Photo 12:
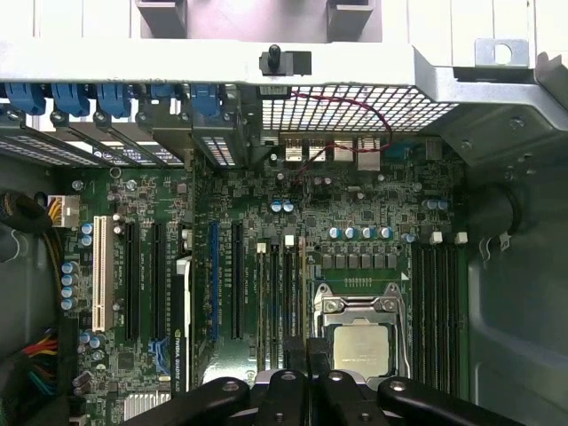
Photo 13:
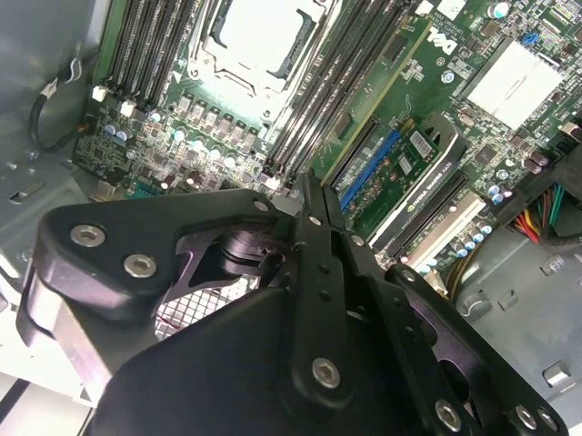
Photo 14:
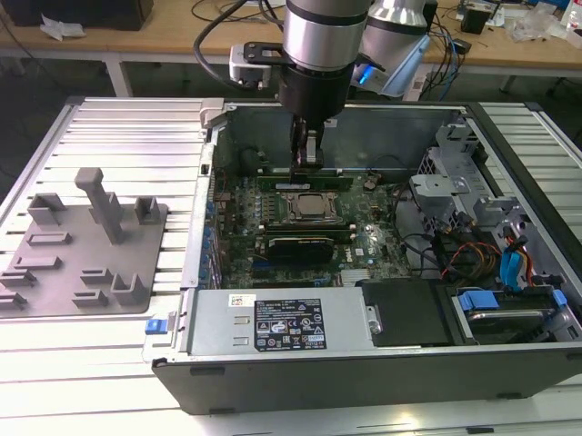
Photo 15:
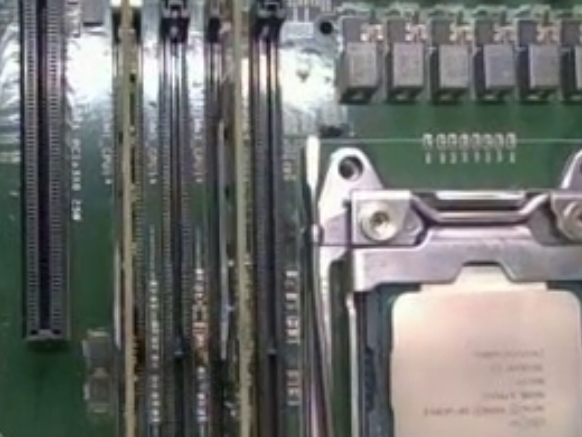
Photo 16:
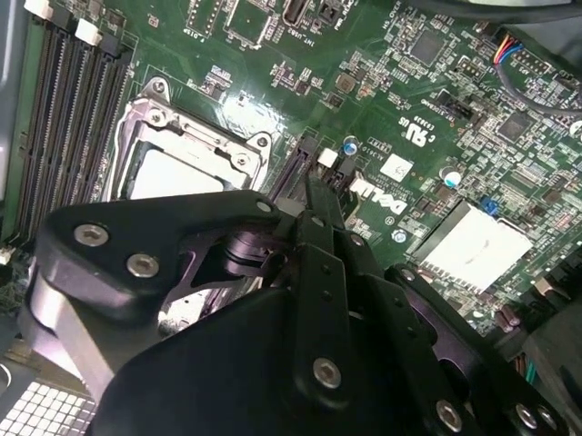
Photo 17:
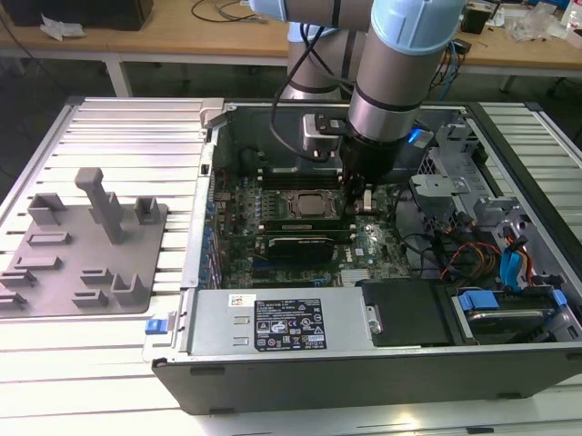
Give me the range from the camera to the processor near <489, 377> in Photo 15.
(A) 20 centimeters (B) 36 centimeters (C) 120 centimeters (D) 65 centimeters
(A) 20 centimeters

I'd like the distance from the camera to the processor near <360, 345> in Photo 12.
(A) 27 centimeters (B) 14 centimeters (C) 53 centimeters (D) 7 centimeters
(A) 27 centimeters

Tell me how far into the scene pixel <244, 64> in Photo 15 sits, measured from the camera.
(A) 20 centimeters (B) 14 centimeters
(A) 20 centimeters

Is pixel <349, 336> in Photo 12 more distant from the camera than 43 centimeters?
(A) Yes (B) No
(B) No

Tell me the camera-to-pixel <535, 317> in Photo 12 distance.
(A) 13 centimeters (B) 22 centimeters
(B) 22 centimeters

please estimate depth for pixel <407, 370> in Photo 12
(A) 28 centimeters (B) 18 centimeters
(A) 28 centimeters

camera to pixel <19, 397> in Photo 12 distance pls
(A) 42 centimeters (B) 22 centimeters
(B) 22 centimeters

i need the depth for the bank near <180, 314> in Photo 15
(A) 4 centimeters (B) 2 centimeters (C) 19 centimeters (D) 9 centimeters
(C) 19 centimeters

